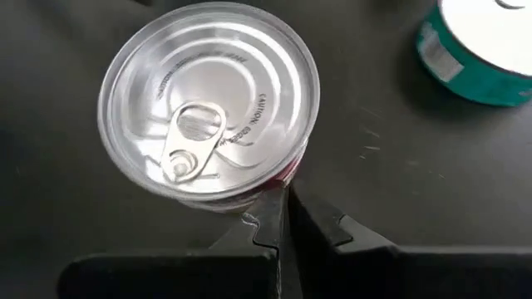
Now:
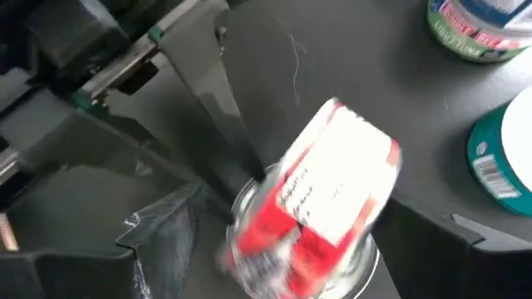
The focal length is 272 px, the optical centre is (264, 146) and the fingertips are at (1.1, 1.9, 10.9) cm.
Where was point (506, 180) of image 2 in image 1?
[448, 54]
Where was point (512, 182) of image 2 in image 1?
[454, 54]
